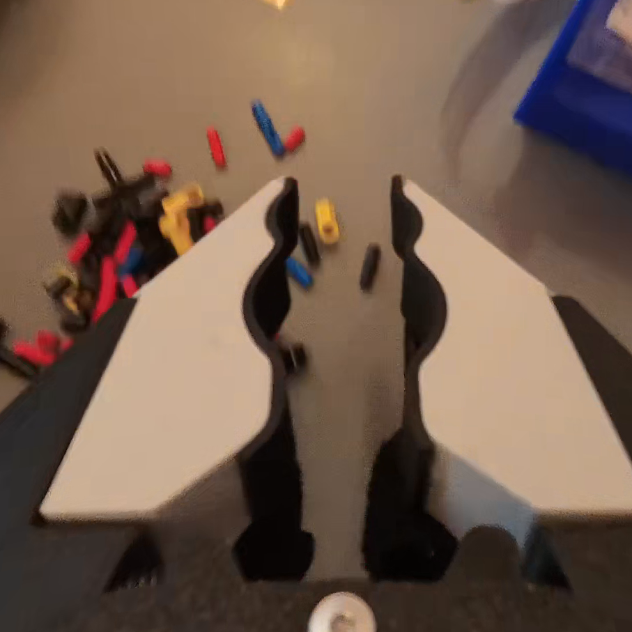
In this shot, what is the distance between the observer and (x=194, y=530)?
0.069 m

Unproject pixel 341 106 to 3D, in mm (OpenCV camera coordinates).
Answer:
(11, -89, 225)

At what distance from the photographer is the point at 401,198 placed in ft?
0.397

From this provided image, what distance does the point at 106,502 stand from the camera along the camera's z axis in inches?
2.72

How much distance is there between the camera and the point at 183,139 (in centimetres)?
22.2

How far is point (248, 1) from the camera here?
229 mm

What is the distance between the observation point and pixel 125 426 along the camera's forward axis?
7.7 centimetres

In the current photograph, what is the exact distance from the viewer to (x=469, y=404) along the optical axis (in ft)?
0.251

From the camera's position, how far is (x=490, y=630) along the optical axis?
2.07 inches

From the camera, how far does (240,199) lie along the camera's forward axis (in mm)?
220

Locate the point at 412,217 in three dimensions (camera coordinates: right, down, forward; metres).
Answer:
(0.021, -0.022, 0.114)
